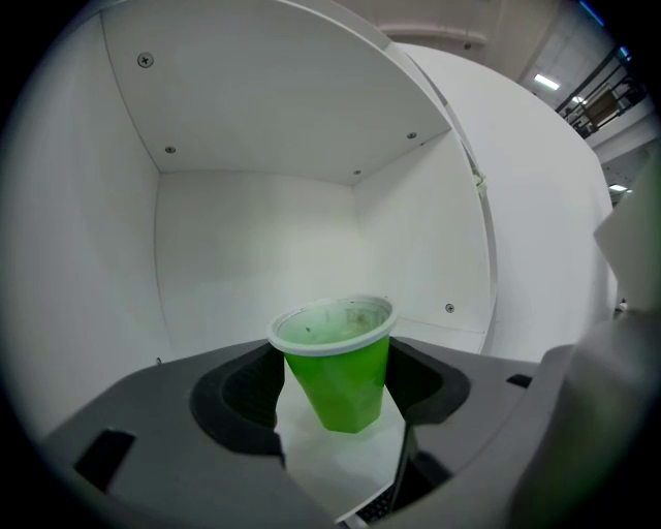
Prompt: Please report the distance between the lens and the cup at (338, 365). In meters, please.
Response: 0.058 meters from the camera.

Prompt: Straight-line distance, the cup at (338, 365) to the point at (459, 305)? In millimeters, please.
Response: Somewhere around 234 millimeters.

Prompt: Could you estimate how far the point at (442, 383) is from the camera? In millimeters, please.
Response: Approximately 39 millimeters.

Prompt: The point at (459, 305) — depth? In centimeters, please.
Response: Maybe 19.3 centimeters.

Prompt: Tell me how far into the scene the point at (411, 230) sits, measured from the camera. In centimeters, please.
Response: The depth is 24.9 centimeters.

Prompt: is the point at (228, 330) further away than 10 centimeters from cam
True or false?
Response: True.

